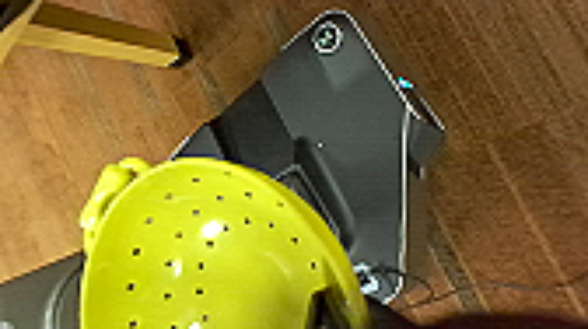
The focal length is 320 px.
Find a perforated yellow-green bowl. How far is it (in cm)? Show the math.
Position in the image: (215, 253)
Edge pixels: (85, 243), (337, 243)
Apparent span = 337 − 85 = 252 px
Real span ≈ 11.9 cm
Depth = focal length × real span / apparent span = 320 × 11.9 / 252 = 15.1 cm
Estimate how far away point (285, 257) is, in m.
0.163
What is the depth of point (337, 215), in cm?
59.8
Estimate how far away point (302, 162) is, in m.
0.625
